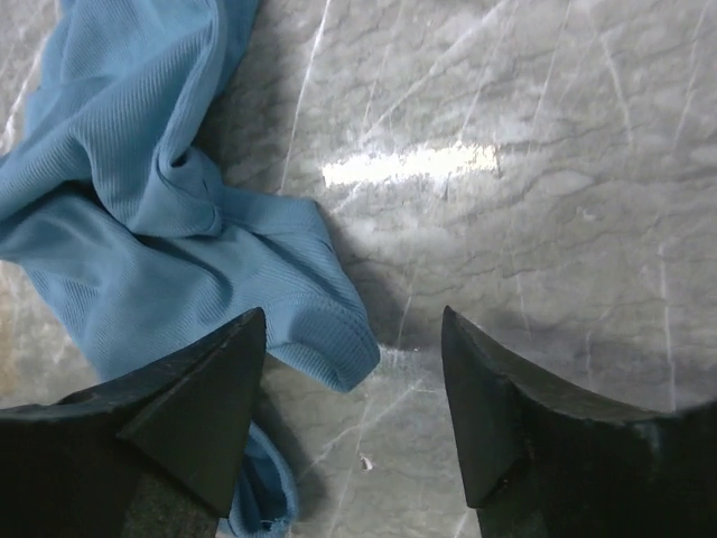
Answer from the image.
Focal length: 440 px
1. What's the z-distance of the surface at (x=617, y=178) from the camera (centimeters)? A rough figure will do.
14
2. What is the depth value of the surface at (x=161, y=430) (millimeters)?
77
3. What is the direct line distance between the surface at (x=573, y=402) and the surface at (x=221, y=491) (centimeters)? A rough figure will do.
8
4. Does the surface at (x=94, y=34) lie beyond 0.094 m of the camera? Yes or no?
Yes.
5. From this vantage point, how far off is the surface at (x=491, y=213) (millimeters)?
157
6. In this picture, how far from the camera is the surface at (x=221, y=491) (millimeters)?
107
